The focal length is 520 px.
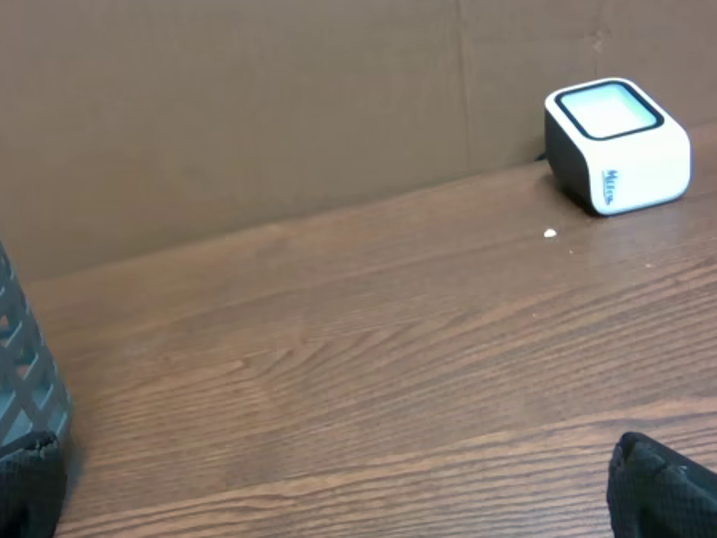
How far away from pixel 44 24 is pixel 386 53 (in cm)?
34.8

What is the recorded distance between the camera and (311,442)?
0.319m

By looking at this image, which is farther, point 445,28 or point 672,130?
point 445,28

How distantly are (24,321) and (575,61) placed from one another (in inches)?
22.45

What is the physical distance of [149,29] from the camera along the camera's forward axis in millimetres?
517

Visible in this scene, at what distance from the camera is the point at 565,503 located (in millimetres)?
256

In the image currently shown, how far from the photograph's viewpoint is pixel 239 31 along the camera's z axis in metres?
0.526

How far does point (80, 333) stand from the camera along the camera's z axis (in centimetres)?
48.8

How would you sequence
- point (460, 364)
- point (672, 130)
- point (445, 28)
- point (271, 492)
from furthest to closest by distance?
point (445, 28) → point (672, 130) → point (460, 364) → point (271, 492)

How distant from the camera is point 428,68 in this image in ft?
1.841

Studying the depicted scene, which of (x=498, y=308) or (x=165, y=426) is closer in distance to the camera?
(x=165, y=426)

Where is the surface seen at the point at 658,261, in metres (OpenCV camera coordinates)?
(0.228, -0.005, 0.407)

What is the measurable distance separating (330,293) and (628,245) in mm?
249

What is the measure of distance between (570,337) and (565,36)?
1.187 feet

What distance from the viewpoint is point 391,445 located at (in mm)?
305

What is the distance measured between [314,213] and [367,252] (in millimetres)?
134

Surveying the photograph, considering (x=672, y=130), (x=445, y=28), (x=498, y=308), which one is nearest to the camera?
(x=498, y=308)

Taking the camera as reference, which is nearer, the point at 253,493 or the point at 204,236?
the point at 253,493

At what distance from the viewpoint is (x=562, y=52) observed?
0.567 metres

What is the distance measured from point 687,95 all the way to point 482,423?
0.504 meters

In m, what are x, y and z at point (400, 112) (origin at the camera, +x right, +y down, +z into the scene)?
(0.046, -0.172, 0.581)

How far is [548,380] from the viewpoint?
326 mm

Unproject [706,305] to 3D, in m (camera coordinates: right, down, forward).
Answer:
(0.232, 0.024, 0.357)
